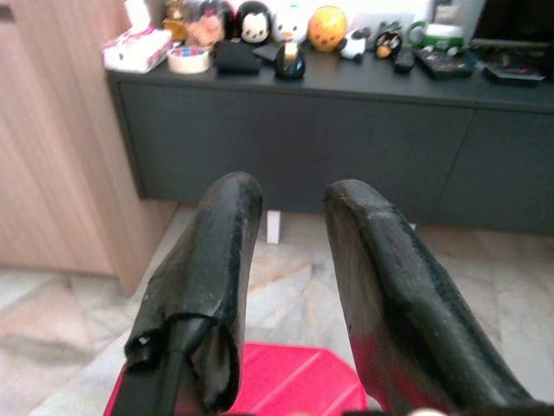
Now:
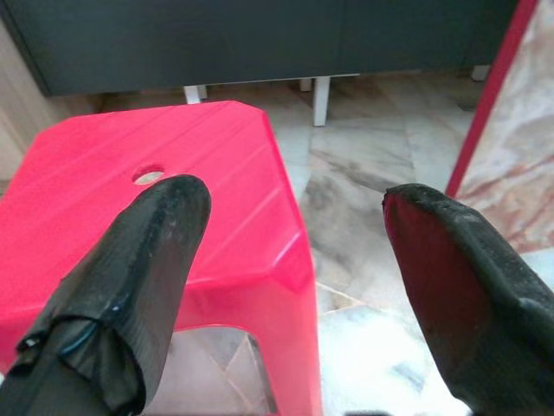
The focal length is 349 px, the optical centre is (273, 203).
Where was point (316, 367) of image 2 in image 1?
out of view
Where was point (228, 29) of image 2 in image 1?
[324, 173]
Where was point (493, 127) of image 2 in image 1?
out of view
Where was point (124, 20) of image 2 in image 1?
[226, 154]
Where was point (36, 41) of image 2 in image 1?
[146, 161]
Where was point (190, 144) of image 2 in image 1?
out of view
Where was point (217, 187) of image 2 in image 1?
out of view
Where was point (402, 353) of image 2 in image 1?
out of view
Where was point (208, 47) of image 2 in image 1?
[300, 185]
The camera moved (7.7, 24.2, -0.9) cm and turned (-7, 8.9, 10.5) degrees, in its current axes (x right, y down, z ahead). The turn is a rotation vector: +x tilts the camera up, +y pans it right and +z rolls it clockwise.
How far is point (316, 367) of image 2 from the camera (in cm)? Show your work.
In image 1: out of view, so can't triangulate
Depth ≈ 40.1 cm
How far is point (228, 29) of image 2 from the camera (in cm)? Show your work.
In image 1: (324, 173)
Lens distortion: small
With the camera's turn undone = (324, 173) rotated by (7, -8.9, -10.5) degrees = (260, 126)
Parallax in y = 126 − 29 = 97 px
Pixels from centre = 126 − 203 = -77 px
Depth = (focal length × move down − pixels from centre × move ahead) / parallax = (349 × 24.2 − (-77) × (-0.9)) / 97 = (8445.8 − 69.3) / 97 = 8376.5 / 97 = 86.4 cm
